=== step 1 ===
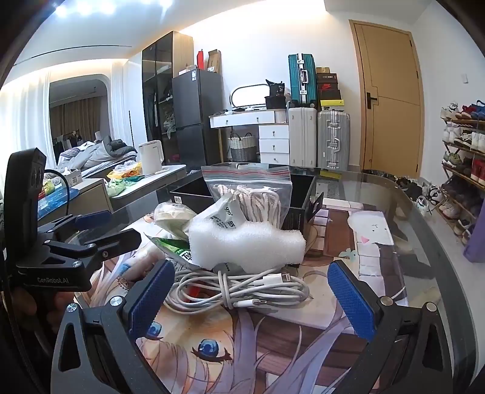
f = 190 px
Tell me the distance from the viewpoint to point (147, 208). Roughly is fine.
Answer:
Around 0.4 m
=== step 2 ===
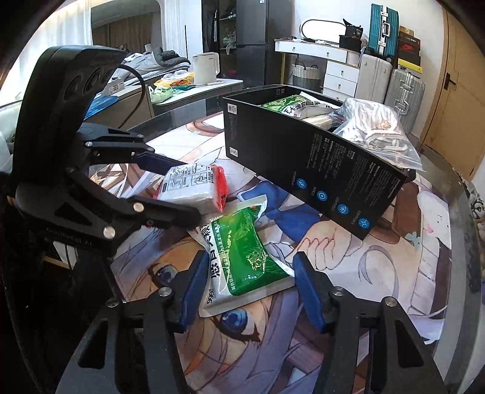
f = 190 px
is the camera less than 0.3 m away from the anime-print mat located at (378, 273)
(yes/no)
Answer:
Yes
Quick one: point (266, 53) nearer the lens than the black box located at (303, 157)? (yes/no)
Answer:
No
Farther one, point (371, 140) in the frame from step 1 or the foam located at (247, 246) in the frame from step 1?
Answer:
Point (371, 140) in the frame from step 1
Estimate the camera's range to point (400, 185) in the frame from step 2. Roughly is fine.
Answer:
Around 0.1 m
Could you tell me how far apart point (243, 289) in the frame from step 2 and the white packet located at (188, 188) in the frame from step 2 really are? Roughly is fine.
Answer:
Around 0.1 m
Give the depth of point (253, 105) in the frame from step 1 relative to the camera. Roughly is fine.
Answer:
Around 2.2 m
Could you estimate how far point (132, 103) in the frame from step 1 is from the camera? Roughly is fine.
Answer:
Around 2.6 m
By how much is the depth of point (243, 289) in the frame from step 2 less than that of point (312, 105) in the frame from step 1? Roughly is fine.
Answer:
1.9 m
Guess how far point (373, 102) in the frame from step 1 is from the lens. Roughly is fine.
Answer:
Around 1.7 m
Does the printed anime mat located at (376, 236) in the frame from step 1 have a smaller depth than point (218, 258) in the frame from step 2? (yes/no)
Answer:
No
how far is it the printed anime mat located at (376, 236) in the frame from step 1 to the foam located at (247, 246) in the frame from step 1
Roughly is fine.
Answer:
Around 0.2 m
